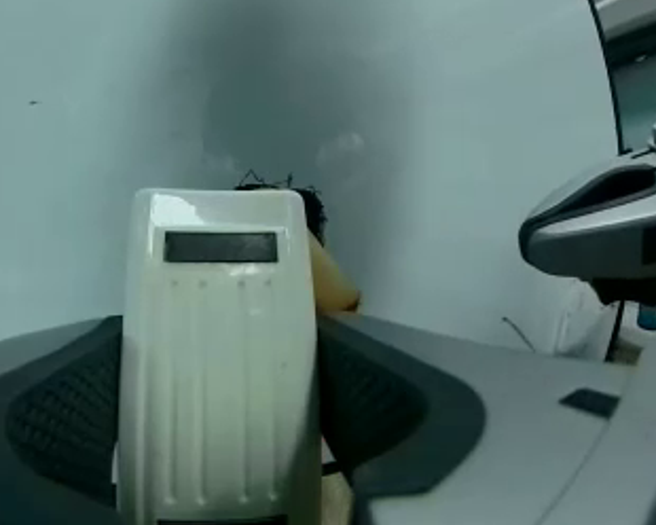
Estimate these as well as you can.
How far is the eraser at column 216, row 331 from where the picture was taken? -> Looks like 0.084 m.
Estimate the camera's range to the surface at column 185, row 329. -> Its depth is about 0.081 m.
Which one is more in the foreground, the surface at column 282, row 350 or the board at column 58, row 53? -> The surface at column 282, row 350, it seems.
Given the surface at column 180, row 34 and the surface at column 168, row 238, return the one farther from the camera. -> The farther one is the surface at column 180, row 34.
